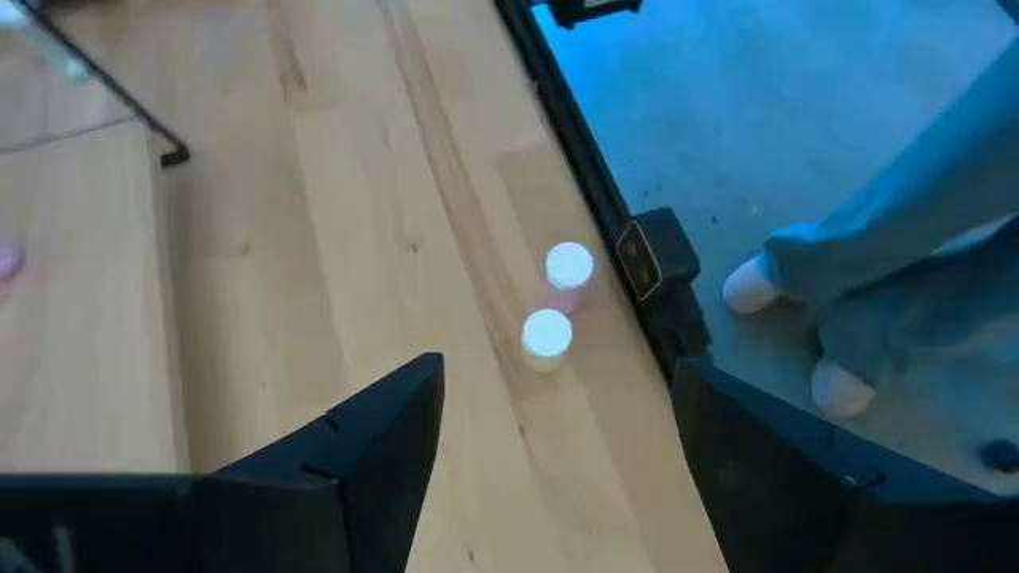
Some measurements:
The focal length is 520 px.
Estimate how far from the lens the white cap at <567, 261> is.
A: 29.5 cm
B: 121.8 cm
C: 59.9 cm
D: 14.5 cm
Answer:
A
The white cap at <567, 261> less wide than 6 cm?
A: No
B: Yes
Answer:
B
